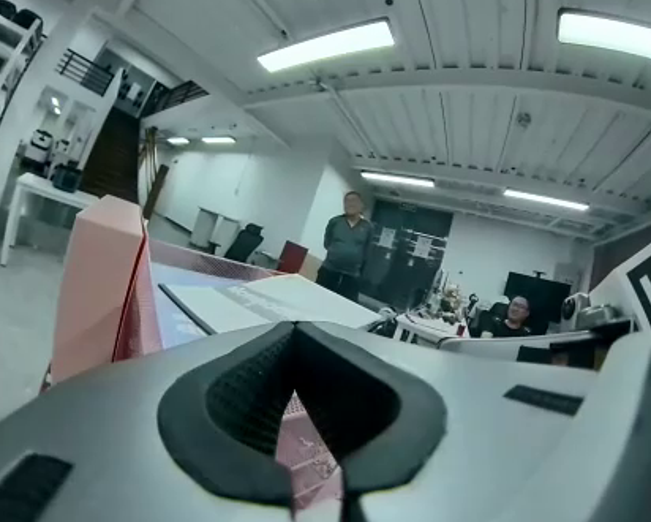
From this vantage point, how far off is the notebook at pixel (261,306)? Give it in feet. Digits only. 1.1
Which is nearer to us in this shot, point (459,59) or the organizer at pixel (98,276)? organizer at pixel (98,276)
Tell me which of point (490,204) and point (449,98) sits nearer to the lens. point (449,98)
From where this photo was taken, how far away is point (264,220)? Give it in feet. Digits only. 12.8
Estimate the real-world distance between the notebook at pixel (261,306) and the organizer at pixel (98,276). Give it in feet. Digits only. 0.7
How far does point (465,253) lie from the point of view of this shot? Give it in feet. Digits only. 14.9
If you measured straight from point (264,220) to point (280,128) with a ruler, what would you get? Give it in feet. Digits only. 5.5
